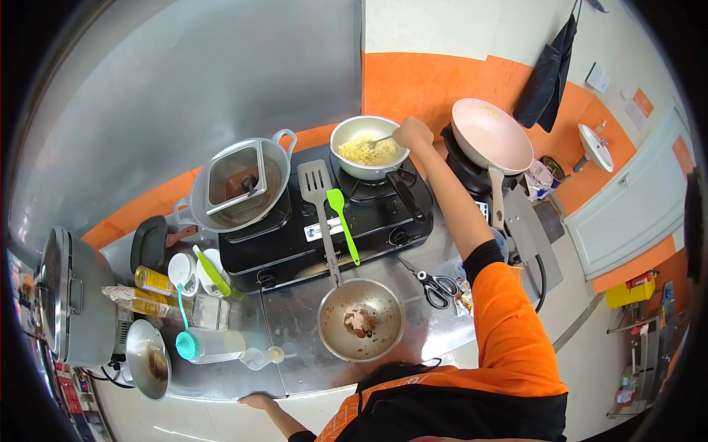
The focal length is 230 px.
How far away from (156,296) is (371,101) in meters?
0.94

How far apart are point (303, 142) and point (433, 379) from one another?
0.85 metres

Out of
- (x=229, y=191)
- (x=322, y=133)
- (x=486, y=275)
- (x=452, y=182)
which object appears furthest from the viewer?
(x=322, y=133)

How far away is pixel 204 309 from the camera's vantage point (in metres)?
0.49

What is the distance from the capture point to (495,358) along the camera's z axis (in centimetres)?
18.8

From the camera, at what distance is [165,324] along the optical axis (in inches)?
19.32

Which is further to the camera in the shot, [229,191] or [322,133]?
[322,133]

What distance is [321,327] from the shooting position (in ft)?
1.58

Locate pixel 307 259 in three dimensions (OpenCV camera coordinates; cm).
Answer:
(-11.5, 8.7, 54.8)

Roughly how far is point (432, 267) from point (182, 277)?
764mm

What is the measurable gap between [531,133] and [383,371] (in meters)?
1.73

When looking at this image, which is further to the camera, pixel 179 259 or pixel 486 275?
pixel 179 259

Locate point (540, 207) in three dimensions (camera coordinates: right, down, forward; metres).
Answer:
(1.804, -0.164, 1.648)

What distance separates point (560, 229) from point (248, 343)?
2.50m

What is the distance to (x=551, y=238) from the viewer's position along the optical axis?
1477 mm

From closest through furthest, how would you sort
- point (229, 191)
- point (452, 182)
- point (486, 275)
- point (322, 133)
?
point (486, 275) → point (452, 182) → point (229, 191) → point (322, 133)

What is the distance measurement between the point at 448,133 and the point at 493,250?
1.452 feet

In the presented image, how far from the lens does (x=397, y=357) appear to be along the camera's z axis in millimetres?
510

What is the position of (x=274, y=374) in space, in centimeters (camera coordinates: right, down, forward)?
(-20.8, 39.0, 47.2)

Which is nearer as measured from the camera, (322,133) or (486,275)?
(486,275)

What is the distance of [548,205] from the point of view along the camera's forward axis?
5.346ft

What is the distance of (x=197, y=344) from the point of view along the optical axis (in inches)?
12.57

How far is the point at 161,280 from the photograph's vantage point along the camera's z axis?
506mm
